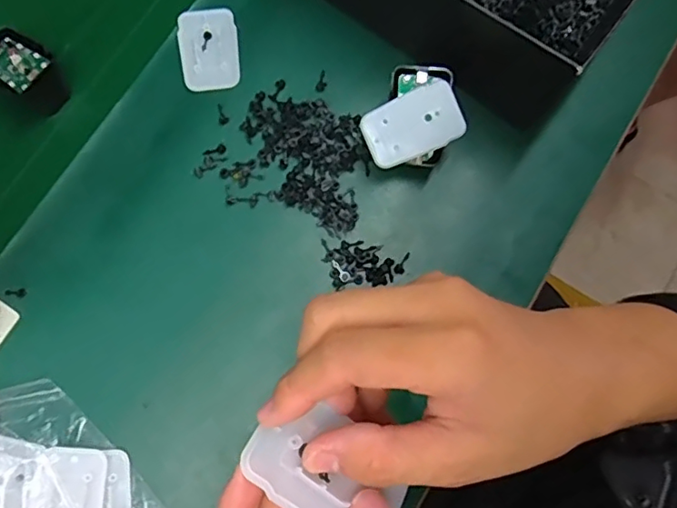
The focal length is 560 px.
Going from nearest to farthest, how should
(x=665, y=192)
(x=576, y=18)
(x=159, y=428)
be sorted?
(x=159, y=428) → (x=576, y=18) → (x=665, y=192)

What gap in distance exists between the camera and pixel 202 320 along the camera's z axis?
15.65 inches

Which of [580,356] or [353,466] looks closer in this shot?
[353,466]

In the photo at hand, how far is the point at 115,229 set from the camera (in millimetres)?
396

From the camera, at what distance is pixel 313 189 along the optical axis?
41.9 centimetres

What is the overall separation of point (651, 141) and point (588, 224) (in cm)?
23.7

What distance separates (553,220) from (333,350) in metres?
0.297

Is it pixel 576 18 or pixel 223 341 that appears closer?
pixel 223 341

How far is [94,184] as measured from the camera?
0.401m

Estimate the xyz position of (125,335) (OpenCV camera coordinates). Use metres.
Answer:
(-0.151, 0.058, 0.388)

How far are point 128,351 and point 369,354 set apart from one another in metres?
0.252

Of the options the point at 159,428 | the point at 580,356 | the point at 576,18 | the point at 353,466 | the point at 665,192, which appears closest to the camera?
the point at 353,466

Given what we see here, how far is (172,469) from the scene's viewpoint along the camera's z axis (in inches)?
14.62

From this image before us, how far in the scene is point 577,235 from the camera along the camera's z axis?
1.191 metres

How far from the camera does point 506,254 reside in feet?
1.397

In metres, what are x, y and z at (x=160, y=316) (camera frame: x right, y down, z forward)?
(-0.128, 0.045, 0.394)

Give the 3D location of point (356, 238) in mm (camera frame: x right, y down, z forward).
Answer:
(13, -11, 415)

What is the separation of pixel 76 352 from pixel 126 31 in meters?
0.259

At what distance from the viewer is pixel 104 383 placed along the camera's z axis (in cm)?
37.9

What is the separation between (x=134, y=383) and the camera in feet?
1.254

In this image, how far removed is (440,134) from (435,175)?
3.9 cm

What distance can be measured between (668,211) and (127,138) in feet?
3.954
